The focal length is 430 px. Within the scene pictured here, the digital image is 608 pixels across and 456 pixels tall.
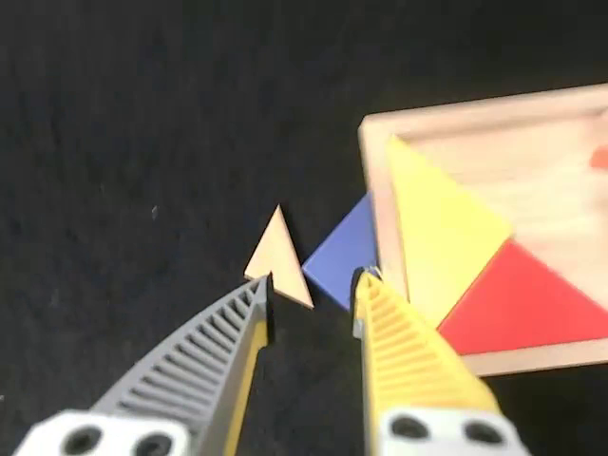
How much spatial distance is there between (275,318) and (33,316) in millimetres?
115

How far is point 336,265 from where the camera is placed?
19.5cm

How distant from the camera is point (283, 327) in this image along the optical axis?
0.661 feet

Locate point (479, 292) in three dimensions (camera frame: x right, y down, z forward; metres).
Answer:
(0.081, 0.030, 0.189)

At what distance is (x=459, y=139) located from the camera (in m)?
0.199

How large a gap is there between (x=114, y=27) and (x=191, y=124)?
0.061 meters

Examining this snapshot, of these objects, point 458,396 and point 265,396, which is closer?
point 458,396

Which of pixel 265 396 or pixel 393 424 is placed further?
pixel 265 396

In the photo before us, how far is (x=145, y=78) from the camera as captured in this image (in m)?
0.207

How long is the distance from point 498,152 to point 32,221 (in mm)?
220

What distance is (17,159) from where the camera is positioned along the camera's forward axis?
0.208 m

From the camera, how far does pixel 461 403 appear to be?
0.267ft

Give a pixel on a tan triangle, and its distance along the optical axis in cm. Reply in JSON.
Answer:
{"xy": [279, 259], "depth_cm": 19.9}

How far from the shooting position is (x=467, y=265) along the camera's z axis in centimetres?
19.0

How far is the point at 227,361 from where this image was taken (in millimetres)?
94

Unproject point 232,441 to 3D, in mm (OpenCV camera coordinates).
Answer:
(-13, 46, 92)

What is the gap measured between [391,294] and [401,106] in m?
0.112

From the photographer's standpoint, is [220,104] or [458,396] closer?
[458,396]
